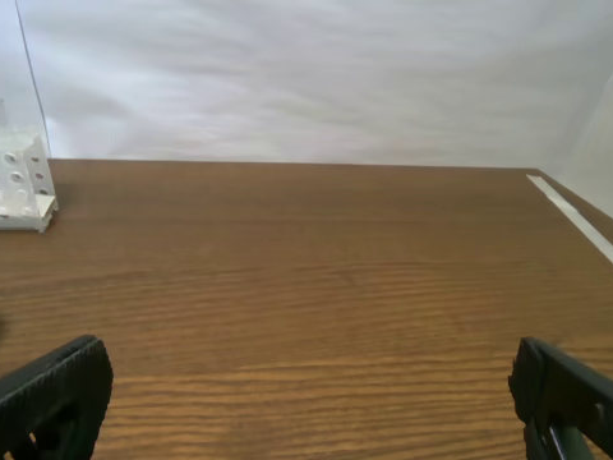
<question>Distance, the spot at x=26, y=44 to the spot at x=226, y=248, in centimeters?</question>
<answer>35.3</answer>
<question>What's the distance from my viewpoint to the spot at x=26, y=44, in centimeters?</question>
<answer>50.0</answer>
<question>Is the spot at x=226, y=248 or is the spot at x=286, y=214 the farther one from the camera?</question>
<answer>spot at x=286, y=214</answer>
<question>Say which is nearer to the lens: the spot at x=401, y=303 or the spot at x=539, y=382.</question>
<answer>spot at x=539, y=382</answer>
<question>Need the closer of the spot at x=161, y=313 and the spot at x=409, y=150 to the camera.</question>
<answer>spot at x=161, y=313</answer>
